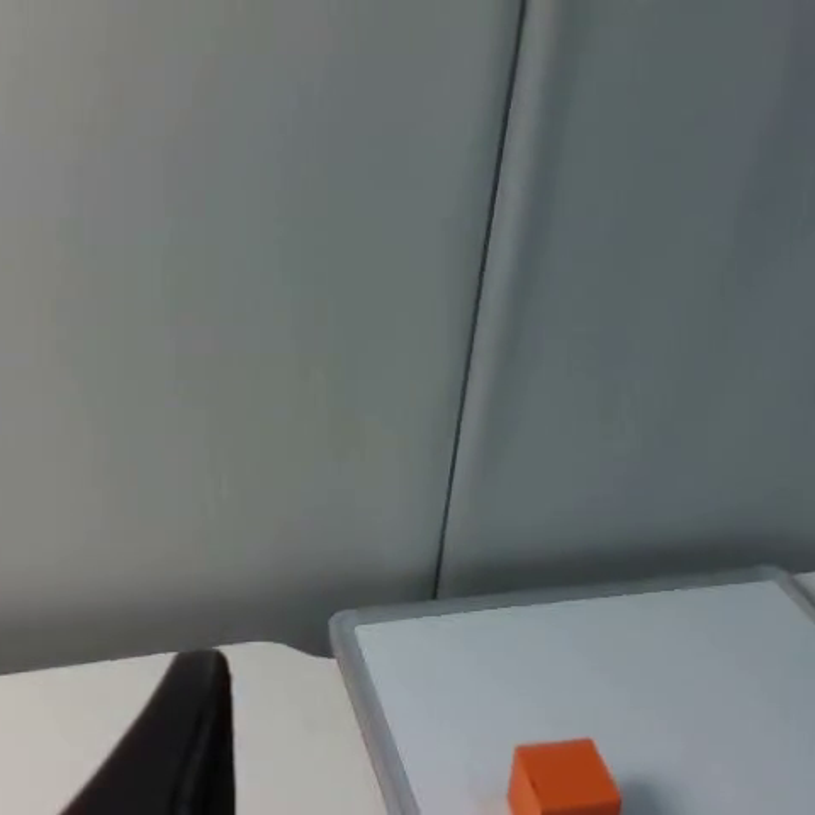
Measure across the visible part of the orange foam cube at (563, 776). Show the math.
Physical size ≈ 5.8 cm
Endpoints: (511, 776), (610, 776)
Size in the image = 610 − 511 = 99 px
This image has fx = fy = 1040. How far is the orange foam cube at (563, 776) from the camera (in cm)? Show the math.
Distance from the camera = focal length × physical size ÷ size in the image = 1040 × 5.8 ÷ 99 = 60.9 cm
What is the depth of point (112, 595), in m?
0.82
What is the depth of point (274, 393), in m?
0.74
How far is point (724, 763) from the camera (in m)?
0.71
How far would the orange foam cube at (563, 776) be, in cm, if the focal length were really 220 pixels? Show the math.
Distance from the camera = focal length × physical size ÷ size in the image = 220 × 5.8 ÷ 99 = 12.9 cm
